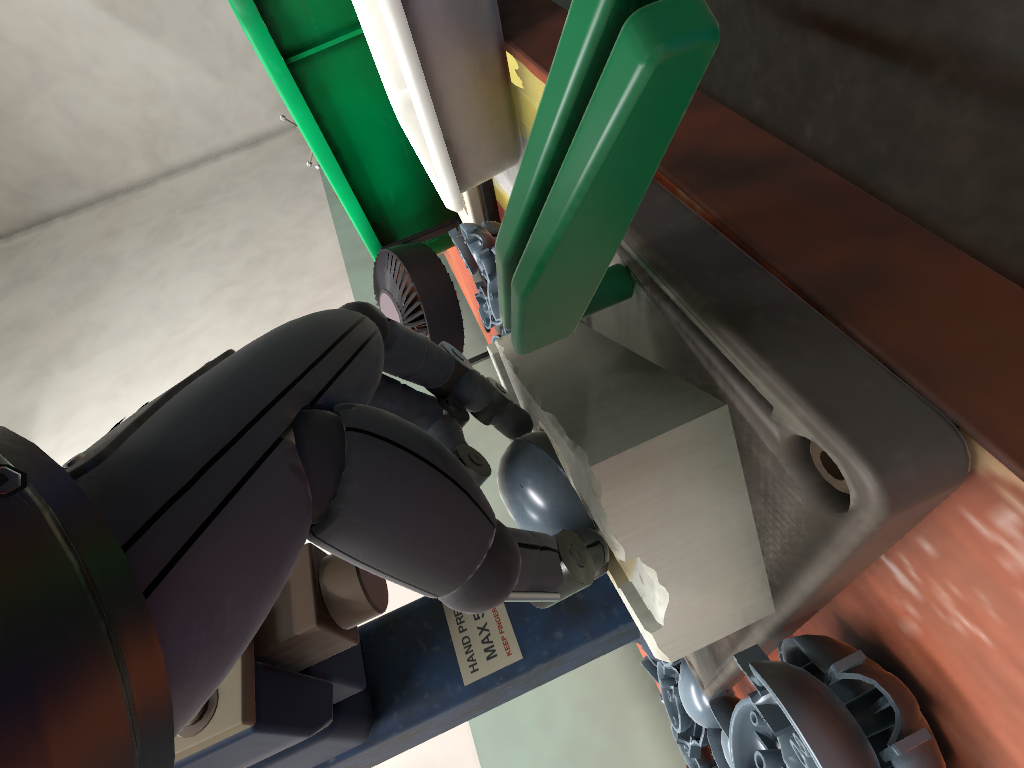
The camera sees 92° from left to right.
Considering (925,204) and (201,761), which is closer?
(201,761)

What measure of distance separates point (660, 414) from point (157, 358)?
58.02 inches

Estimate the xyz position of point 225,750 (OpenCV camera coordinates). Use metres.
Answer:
(-0.069, 0.089, 0.120)

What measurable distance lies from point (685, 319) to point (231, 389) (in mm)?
84

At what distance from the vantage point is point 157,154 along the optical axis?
5.940ft

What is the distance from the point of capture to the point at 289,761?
7.04 inches

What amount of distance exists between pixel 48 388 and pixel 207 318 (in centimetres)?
42.4

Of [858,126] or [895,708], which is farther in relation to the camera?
[858,126]

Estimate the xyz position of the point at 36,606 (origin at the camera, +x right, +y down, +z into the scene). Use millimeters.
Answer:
(-37, 17, 38)

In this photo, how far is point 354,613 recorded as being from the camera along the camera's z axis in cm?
13.8

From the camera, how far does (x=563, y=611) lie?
0.692ft

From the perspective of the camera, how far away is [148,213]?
1.72 meters

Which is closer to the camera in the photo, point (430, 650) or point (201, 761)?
point (201, 761)

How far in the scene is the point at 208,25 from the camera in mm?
1609

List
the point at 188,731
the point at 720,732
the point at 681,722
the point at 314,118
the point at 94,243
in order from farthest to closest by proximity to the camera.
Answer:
the point at 94,243, the point at 314,118, the point at 681,722, the point at 720,732, the point at 188,731

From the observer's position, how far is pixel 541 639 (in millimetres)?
206

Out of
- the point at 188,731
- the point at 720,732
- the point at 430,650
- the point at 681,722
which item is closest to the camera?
the point at 188,731

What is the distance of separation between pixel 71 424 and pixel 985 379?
1.56 metres

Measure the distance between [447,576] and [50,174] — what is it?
2434 millimetres

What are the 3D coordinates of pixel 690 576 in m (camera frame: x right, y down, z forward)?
(0.040, 0.043, 0.110)

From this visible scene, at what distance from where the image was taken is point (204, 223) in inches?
63.05

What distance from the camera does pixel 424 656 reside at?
21.1 cm

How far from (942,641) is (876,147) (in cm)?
106.3
